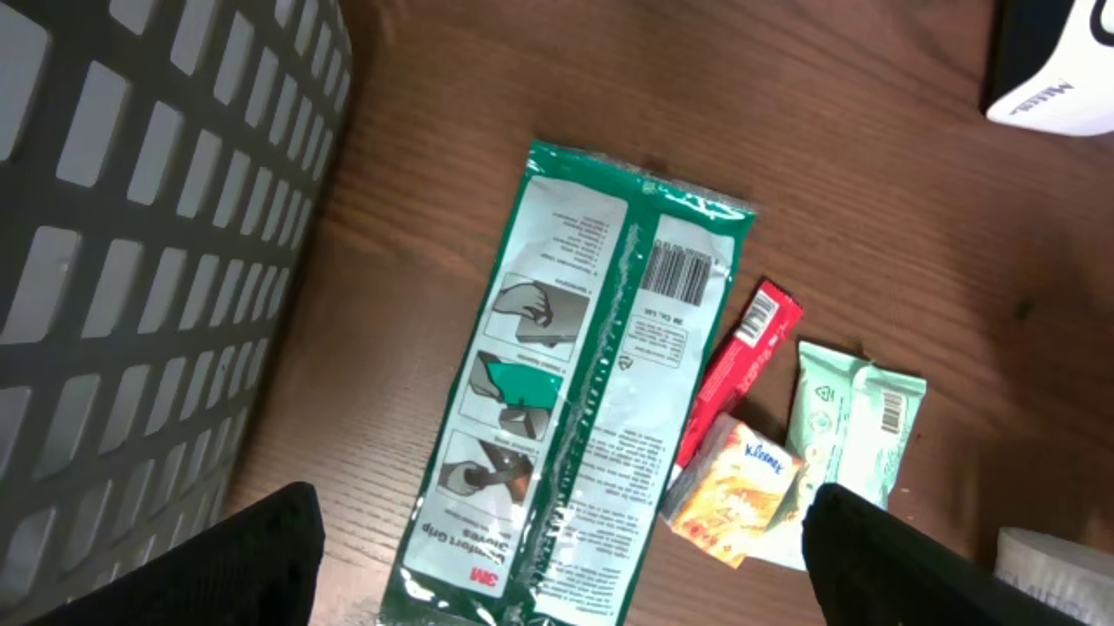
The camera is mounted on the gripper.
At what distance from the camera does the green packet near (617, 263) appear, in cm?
32.6 centimetres
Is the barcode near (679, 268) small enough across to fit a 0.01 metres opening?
no
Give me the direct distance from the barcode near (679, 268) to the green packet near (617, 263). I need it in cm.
3.7 centimetres
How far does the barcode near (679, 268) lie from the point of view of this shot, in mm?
328 millimetres
